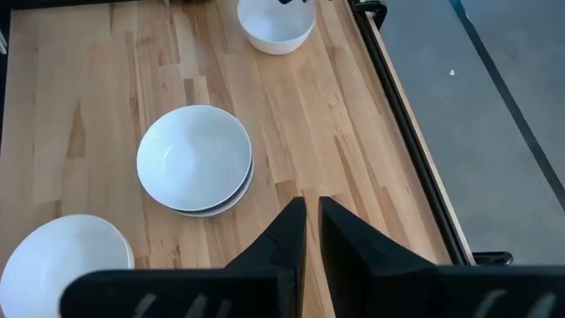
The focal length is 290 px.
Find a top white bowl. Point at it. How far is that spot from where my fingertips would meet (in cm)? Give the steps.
Where the fingertips would meet: at (315, 208), depth: about 10.9 cm
Top white bowl: at (195, 146), depth: about 47.2 cm
Forward = object depth - fingertip depth = 47.2 - 10.9 = 36.3 cm
Right of the fingertips: about -16.3 cm
Down from the fingertips: about -4.1 cm
Straight-line distance = sqrt(forward^2 + right^2 + down^2) = sqrt(36.3^2 + (-16.3)^2 + (-4.1)^2) = 40.0 cm
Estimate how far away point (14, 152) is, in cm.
49.4
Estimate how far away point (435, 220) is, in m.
0.538
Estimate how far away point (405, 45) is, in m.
1.855
